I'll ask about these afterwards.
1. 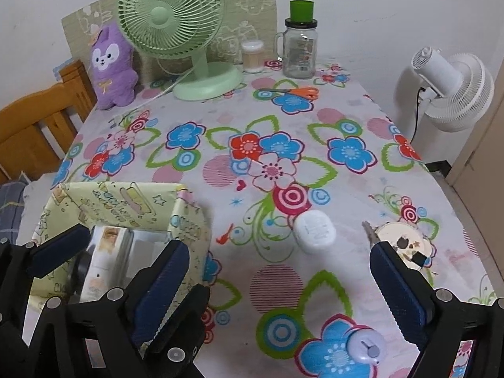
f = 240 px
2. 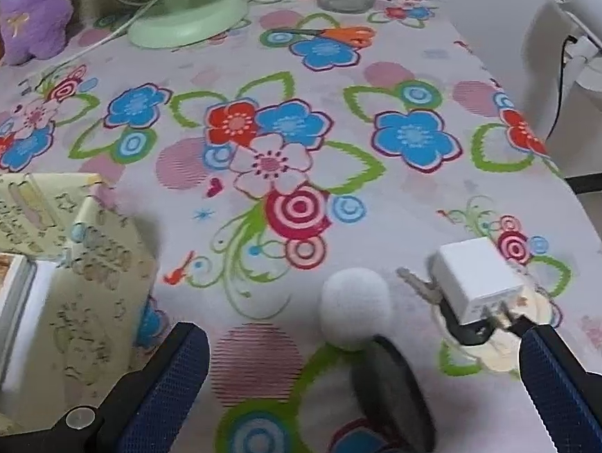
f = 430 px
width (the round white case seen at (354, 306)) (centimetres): 4.5
